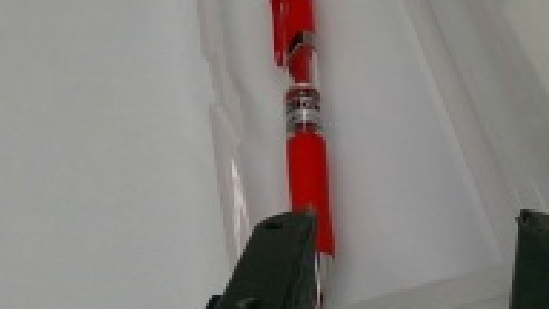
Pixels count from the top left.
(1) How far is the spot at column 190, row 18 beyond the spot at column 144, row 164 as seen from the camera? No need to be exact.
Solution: Approximately 4 centimeters.
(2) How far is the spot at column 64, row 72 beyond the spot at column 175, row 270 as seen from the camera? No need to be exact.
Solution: Approximately 6 centimeters.
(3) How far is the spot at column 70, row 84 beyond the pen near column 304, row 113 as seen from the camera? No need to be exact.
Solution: Approximately 5 centimeters.
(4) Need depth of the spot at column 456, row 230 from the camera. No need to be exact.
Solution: Close to 17 centimeters.
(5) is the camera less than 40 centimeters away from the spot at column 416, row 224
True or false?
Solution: true
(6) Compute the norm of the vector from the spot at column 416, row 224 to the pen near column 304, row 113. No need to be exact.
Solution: Looks like 5 centimeters.
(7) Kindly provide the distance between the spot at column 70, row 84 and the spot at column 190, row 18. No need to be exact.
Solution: Just about 5 centimeters.
